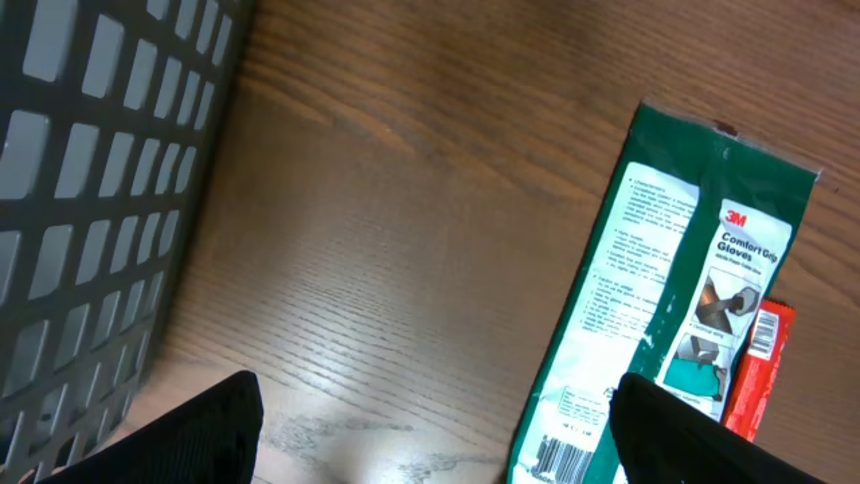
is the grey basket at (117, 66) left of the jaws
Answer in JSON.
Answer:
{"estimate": true}
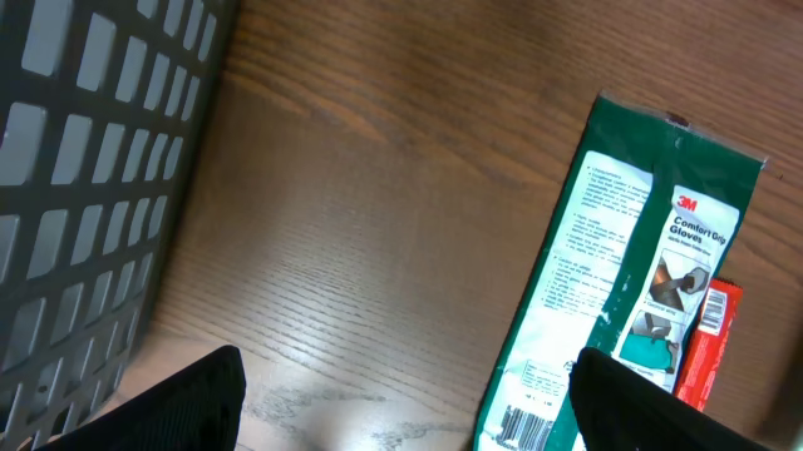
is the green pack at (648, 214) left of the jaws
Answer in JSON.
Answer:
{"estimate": false}
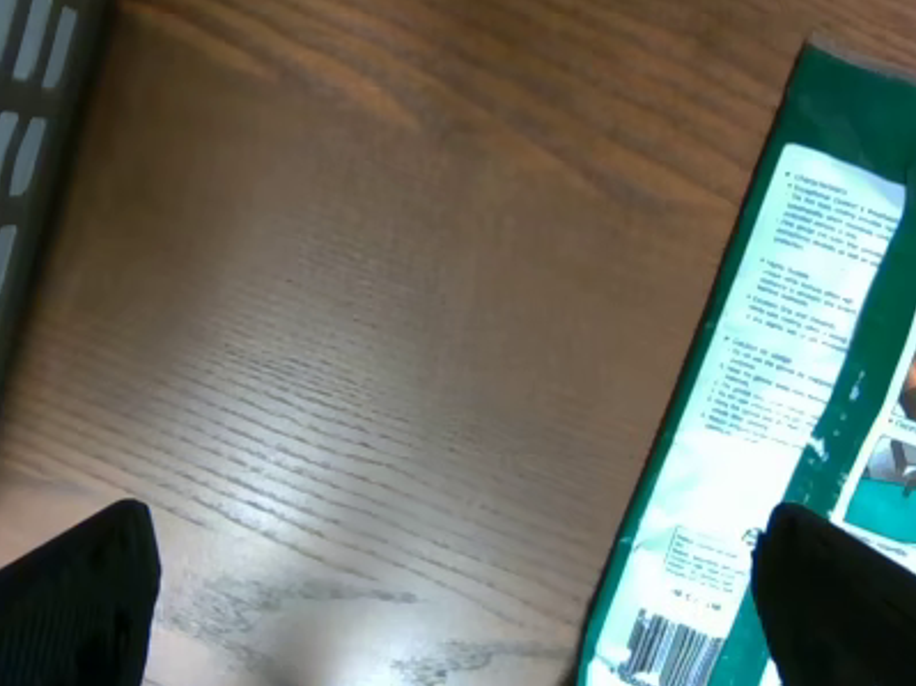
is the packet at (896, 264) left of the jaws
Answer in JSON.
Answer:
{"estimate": false}
